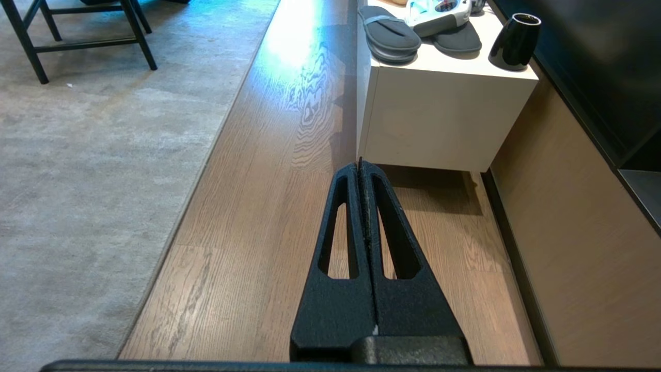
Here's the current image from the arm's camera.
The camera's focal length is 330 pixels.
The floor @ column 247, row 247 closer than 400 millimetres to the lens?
no

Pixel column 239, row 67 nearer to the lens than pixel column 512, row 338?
no

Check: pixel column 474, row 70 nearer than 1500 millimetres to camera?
yes

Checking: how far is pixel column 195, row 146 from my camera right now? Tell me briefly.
Looks like 1087 millimetres.

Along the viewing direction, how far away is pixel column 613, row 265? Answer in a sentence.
That's 571 millimetres.

